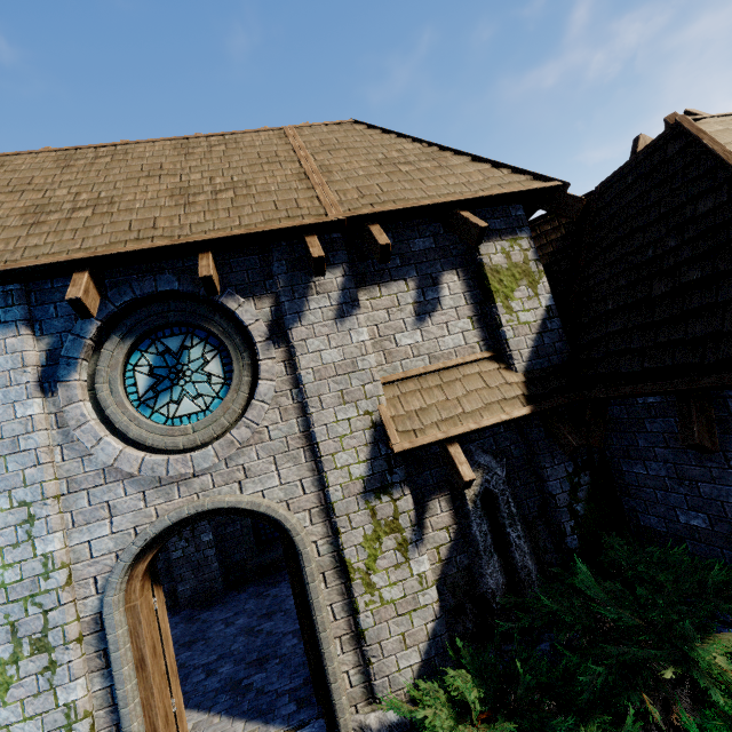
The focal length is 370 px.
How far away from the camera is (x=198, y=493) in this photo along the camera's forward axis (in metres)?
4.33

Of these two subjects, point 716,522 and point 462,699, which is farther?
point 716,522

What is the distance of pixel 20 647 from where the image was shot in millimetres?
3725

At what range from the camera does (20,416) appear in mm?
4051

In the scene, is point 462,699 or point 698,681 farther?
point 462,699

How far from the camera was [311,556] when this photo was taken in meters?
4.33

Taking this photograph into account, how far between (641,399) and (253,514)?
5040 millimetres

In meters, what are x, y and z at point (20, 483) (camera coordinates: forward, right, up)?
(3.95, -3.74, -1.27)

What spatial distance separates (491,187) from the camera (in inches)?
213

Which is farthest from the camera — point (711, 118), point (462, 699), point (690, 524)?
point (711, 118)

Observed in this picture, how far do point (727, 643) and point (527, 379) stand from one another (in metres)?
3.05

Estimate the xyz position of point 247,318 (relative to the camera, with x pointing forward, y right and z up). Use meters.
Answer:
(4.71, -1.52, 0.61)

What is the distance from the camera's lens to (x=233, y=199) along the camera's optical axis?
16.8 feet

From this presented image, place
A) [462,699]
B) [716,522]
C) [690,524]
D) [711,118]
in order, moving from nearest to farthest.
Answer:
[462,699] < [716,522] < [690,524] < [711,118]

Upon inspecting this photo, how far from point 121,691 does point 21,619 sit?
1.27 meters

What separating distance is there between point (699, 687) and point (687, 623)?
0.87 meters

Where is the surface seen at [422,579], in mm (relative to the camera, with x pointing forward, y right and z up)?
(4492, 695, -2618)

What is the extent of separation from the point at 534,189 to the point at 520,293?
4.88 feet

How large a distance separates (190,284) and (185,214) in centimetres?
99

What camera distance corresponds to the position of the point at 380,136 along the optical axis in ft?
22.2

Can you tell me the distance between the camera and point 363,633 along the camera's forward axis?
4285 mm

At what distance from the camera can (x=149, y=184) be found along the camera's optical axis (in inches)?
213

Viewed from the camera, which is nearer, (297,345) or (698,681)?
(698,681)
